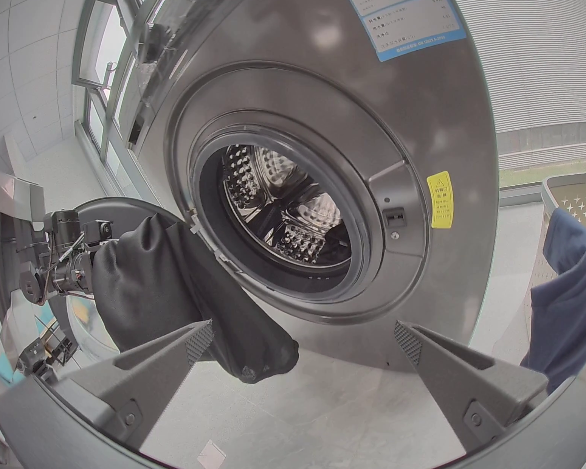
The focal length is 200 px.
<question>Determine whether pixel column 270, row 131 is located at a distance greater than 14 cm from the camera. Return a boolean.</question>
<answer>true</answer>
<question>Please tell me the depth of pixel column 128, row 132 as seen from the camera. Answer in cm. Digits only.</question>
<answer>30.3</answer>
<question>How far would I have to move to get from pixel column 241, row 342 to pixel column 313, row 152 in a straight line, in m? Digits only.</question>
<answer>0.259</answer>
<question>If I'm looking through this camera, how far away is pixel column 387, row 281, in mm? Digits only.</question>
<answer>242</answer>
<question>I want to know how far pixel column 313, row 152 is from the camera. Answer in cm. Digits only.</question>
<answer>18.0</answer>
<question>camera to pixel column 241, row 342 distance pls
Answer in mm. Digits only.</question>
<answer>253</answer>
